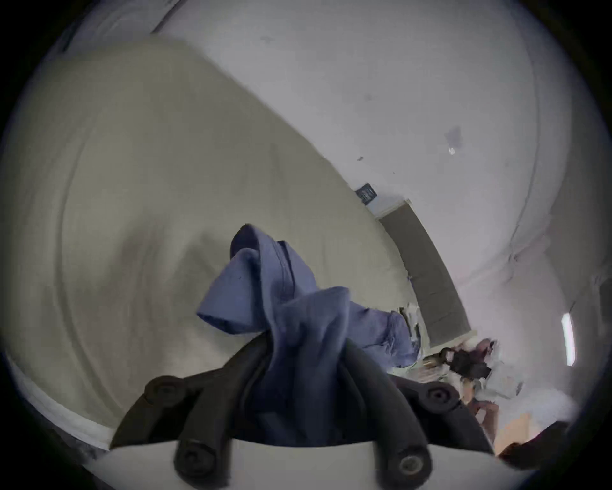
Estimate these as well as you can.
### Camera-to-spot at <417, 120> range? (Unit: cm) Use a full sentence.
From where the picture was taken, the spot at <417, 120> is about 88.3 centimeters away.

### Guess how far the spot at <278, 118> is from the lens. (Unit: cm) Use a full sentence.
Along the camera's viewing axis, the spot at <278, 118> is 77.1 centimeters out.

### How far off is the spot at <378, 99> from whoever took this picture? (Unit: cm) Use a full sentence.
The camera sees the spot at <378, 99> at a depth of 79.3 centimeters.

